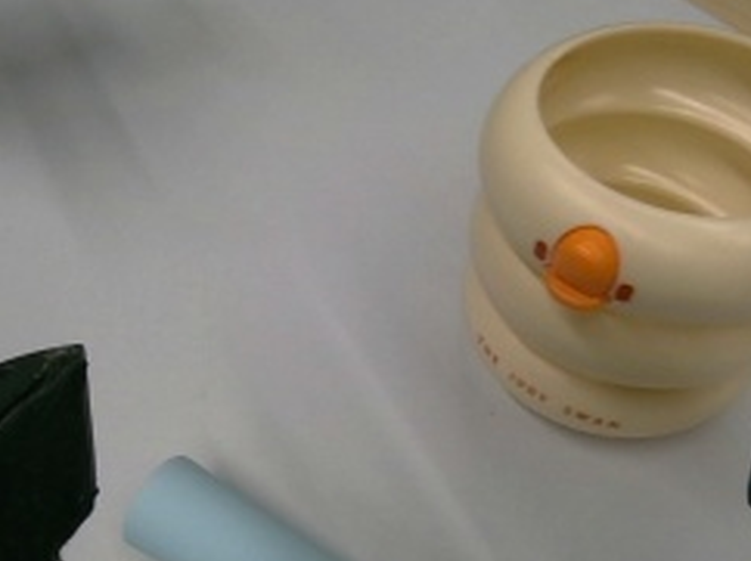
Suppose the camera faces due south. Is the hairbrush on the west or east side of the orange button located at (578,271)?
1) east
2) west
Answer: 1)
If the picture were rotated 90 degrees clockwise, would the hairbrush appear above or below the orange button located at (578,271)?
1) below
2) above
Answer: 2)
